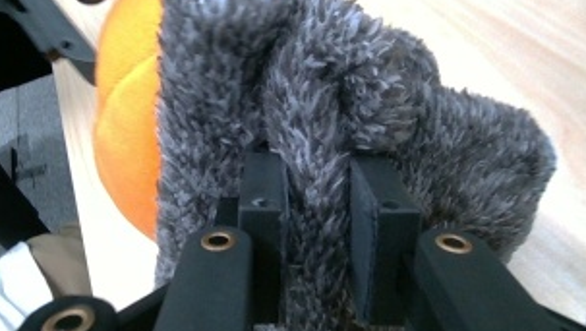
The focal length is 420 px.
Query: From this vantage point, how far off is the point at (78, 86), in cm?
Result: 33.8 cm.
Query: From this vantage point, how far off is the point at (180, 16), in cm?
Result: 7.9 cm.
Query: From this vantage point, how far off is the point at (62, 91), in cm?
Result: 34.0 cm.
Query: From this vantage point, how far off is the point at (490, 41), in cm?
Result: 26.0 cm.
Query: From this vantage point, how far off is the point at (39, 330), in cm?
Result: 5.3 cm.
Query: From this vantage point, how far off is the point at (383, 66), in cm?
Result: 8.3 cm.
